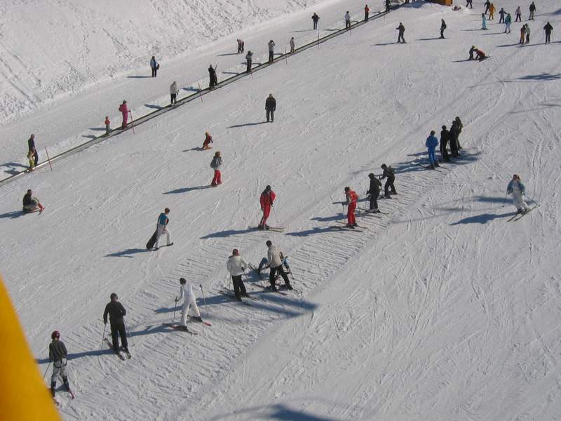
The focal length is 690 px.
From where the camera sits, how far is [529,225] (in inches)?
648

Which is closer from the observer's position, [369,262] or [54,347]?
[54,347]

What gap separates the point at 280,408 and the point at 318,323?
241 cm

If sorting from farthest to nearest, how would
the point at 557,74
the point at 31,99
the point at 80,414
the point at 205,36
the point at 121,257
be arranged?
the point at 205,36
the point at 31,99
the point at 557,74
the point at 121,257
the point at 80,414

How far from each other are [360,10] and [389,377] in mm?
34457

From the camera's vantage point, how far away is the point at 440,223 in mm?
17016

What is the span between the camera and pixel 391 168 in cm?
1844

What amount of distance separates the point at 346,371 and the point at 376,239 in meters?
5.09

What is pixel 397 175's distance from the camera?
20.0m

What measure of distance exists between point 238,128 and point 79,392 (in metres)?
14.7

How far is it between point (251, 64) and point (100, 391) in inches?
898

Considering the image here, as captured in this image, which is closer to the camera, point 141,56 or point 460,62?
point 460,62

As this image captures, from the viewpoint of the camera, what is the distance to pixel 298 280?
14.9 metres

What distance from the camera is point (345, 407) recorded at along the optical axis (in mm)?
11117

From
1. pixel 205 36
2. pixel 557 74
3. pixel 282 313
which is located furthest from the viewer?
pixel 205 36

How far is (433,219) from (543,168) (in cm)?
452

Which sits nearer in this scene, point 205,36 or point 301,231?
point 301,231

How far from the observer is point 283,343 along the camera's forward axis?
12.8m

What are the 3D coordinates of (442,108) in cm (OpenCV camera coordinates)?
(593, -373, 2511)

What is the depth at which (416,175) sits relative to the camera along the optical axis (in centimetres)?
1988

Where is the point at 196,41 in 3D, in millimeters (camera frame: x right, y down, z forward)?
(-4829, -9718, 39625)

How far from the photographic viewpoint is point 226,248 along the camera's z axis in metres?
16.8

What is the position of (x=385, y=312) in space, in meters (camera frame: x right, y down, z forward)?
(2.06, 2.00, 13.50)
